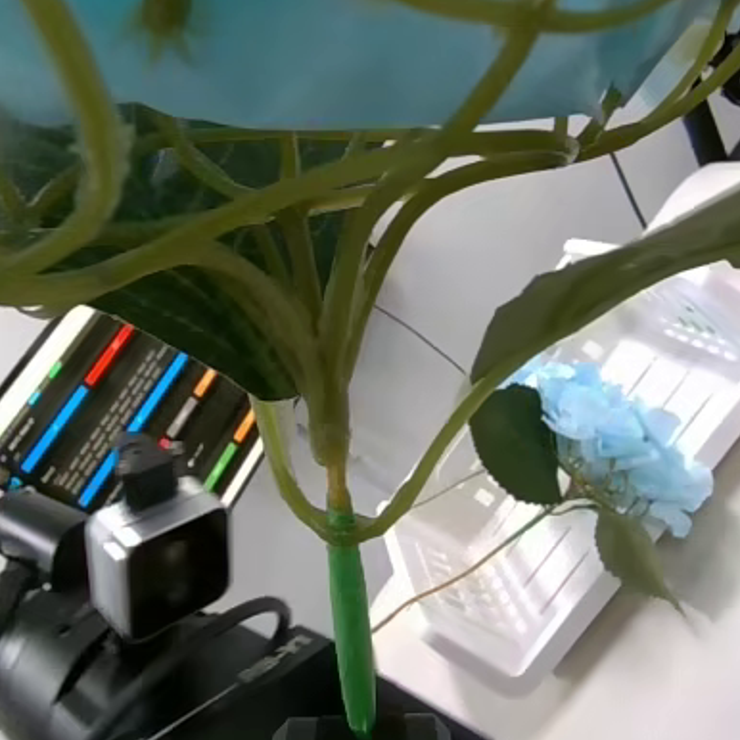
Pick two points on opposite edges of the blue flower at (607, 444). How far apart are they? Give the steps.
Real size ≈ 7.4 cm
Edges: (584, 482), (636, 399)
Size in the image = sqrt((636 - 584)^2 + (482 - 399)^2) = 98 px
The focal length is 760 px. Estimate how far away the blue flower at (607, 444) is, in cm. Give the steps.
Depth = focal length * real size / size in the image = 760 * 7.4 / 98 = 57.4 cm
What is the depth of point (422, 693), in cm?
78.0
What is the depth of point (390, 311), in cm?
233.4
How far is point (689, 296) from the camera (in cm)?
59.5
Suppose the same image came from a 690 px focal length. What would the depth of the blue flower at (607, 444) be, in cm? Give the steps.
Depth = focal length * real size / size in the image = 690 * 7.4 / 98 = 52.1 cm
